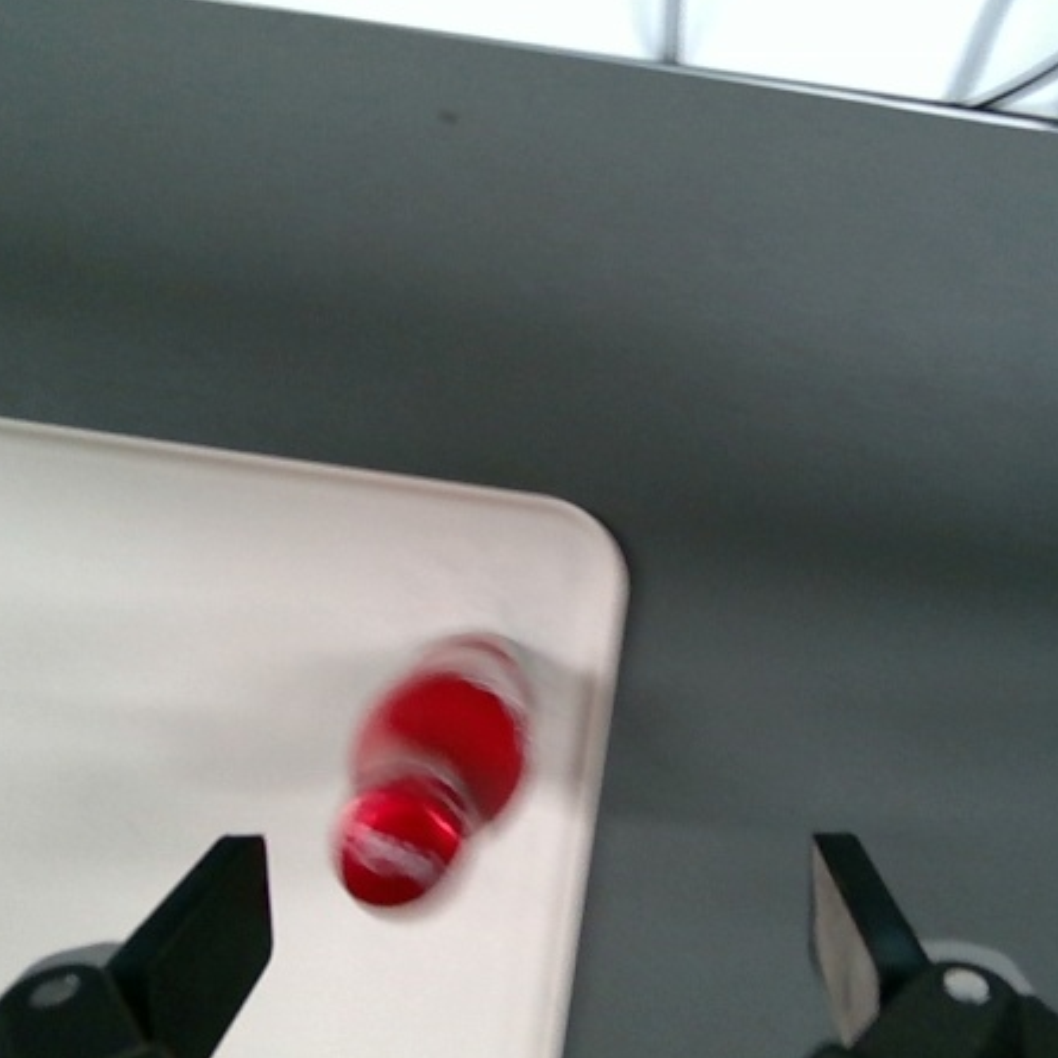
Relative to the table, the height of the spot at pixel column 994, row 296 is 0.0 cm.
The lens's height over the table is 38.2 cm.
